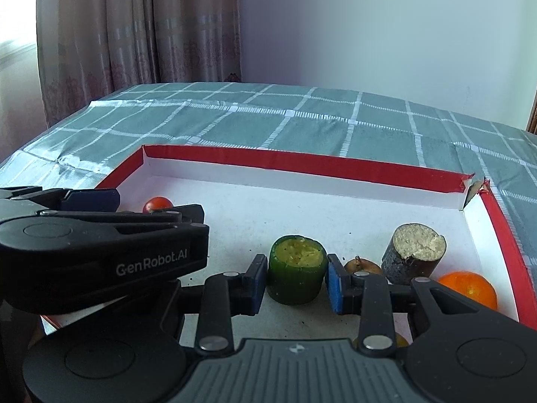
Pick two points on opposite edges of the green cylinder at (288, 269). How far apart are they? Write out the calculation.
True span ≈ 2.6 cm
Edge pixels: (268, 266), (324, 275)
Apparent span = √((324 - 268)² + (275 - 266)²) = 57 px
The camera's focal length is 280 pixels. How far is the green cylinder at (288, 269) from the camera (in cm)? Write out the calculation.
Depth = focal length × true span / apparent span = 280 × 2.6 / 57 = 12.8 cm
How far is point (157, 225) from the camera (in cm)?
9.8
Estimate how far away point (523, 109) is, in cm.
67.5
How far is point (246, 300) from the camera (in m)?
0.092
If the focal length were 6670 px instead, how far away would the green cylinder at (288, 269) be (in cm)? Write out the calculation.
Depth = focal length × true span / apparent span = 6670 × 2.6 / 57 = 304.2 cm
